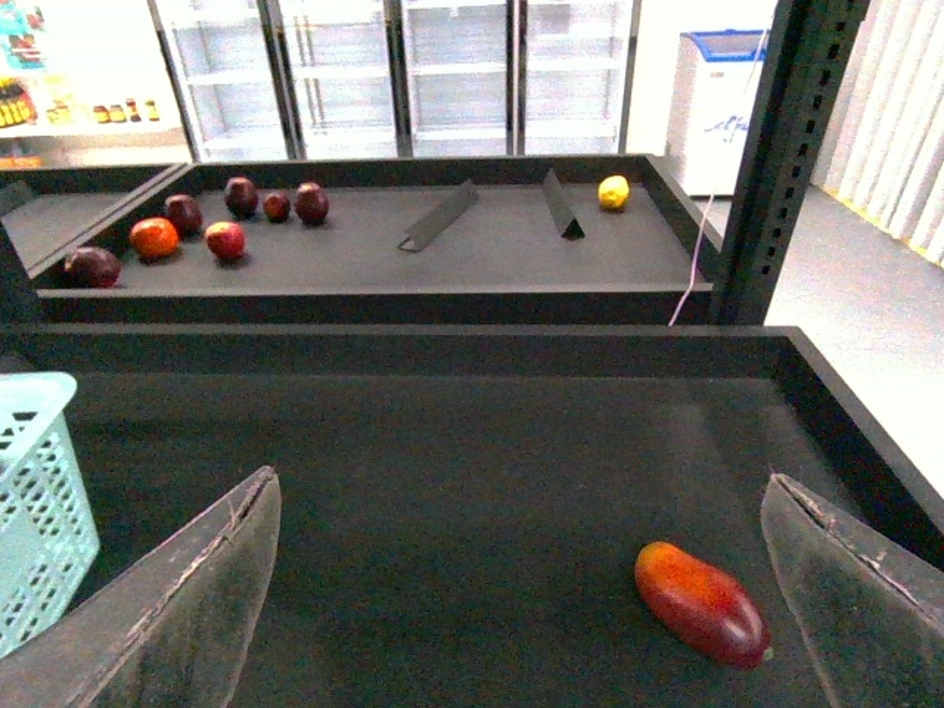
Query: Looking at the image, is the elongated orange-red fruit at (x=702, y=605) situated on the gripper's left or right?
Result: Hmm, right.
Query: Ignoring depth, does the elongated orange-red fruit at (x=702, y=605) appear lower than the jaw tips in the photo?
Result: Yes.
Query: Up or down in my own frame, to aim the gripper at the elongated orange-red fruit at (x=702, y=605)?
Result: Move down.
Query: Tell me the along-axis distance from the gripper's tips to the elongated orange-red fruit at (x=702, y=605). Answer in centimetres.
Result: I'd say 23.2cm.
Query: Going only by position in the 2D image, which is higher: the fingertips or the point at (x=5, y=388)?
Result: In the 2D image, the point at (x=5, y=388) appears higher than the fingertips.
